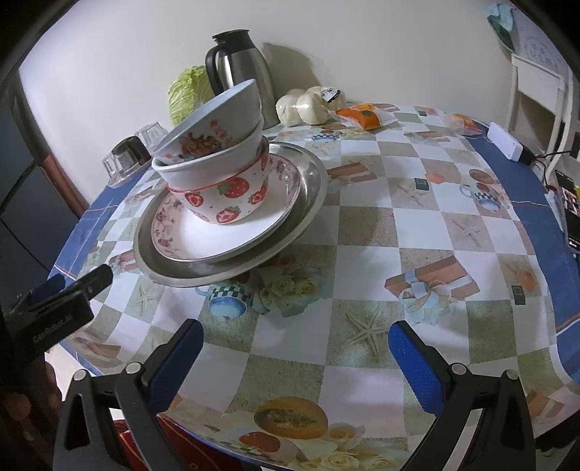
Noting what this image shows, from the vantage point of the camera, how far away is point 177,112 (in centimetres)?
43.0

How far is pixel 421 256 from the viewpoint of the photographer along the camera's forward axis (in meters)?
0.20

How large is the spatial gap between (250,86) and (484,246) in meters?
0.29

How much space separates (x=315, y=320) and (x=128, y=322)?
238 mm

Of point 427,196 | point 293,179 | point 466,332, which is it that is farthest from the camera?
point 427,196

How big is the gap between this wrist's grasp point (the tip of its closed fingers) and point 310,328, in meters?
0.07

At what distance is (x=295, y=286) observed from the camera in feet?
0.70

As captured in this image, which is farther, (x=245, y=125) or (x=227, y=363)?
(x=227, y=363)

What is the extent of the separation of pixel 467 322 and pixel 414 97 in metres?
0.59

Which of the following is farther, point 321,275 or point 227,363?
point 321,275

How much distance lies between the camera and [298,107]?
401 mm

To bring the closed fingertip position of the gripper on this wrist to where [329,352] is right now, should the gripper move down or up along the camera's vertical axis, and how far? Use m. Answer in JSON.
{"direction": "down", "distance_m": 0.044}

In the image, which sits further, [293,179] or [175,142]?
[293,179]

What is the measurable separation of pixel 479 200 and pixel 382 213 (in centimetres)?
16.5

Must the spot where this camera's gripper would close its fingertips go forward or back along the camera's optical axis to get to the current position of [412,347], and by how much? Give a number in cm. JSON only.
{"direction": "back", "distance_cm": 4.9}

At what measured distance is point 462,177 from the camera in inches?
10.24

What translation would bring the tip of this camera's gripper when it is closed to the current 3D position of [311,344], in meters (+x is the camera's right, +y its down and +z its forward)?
(0.014, 0.039, 0.048)

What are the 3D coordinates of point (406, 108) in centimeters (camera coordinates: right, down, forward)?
(29.7, -38.6, 43.7)

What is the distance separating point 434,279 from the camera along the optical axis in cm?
18.7

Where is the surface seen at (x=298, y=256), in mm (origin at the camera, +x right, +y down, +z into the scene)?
(5, 1, 234)

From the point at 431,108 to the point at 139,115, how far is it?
0.98m

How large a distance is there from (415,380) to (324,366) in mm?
101

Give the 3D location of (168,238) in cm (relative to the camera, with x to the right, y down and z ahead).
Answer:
(-14.4, -2.0, 22.7)

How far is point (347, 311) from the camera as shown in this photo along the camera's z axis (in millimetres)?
190

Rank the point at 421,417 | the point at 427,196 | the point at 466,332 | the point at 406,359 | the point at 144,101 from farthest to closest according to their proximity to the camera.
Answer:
the point at 144,101, the point at 427,196, the point at 466,332, the point at 421,417, the point at 406,359

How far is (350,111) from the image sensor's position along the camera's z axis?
0.38 meters

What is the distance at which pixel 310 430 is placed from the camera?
0.398 ft
